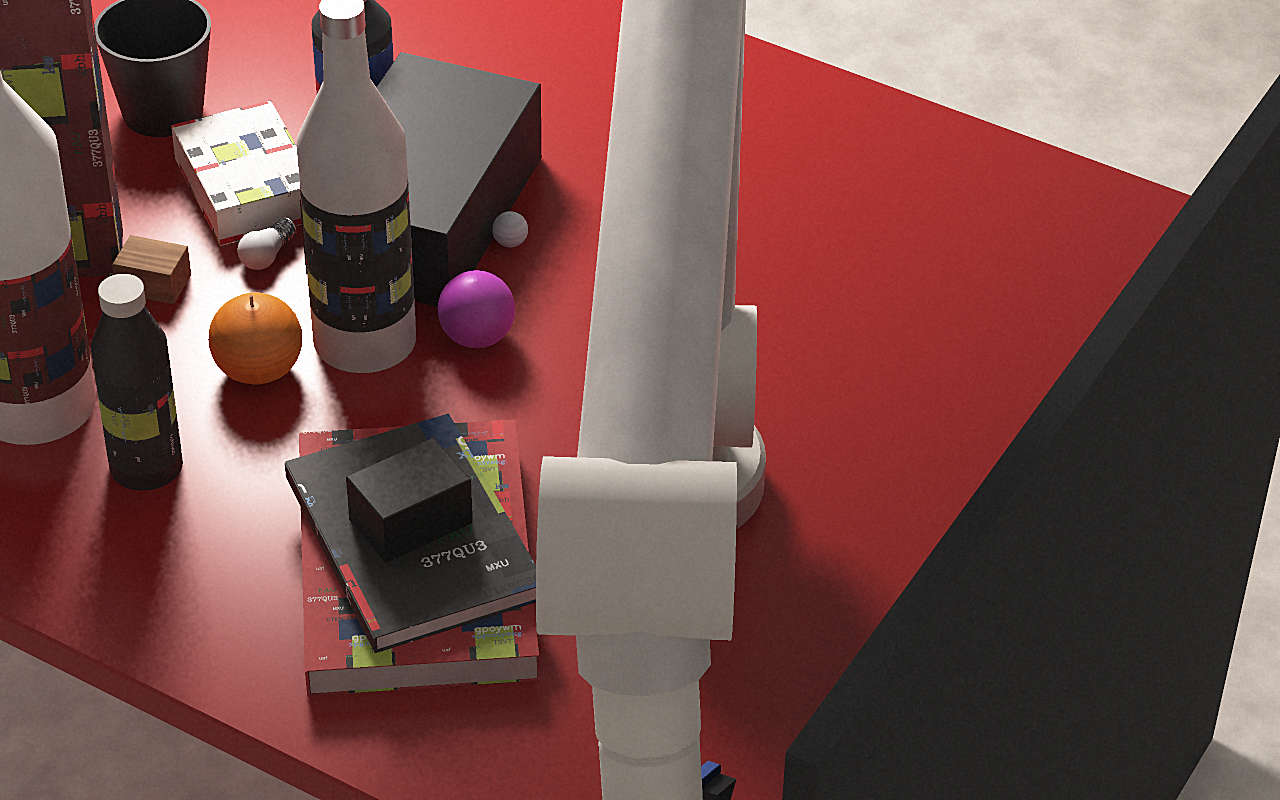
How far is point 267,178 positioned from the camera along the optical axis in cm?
228.7

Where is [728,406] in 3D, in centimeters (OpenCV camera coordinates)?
(5.9, 0.4, 198.7)

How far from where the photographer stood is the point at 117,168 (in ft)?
7.708

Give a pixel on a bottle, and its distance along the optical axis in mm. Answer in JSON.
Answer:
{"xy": [135, 388], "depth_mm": 2026}

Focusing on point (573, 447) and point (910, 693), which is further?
point (573, 447)

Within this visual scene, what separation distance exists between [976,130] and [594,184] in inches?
12.35

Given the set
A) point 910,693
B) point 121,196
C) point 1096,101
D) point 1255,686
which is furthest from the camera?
point 1096,101

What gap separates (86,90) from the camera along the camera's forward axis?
84.09 inches

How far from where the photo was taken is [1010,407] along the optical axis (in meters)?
2.165

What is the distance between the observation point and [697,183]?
172.0 centimetres

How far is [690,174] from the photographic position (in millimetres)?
1721

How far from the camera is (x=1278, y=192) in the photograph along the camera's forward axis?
82.81 inches

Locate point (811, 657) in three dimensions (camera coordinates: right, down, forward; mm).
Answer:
(114, 171, 1988)

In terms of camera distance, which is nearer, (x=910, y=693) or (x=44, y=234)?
(x=910, y=693)

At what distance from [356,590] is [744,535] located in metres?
0.279

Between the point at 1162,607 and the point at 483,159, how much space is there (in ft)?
2.035

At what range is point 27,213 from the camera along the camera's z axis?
1989 mm

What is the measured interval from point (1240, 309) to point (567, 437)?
0.489 meters

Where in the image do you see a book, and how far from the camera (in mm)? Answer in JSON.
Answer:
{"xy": [429, 573], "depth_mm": 1983}
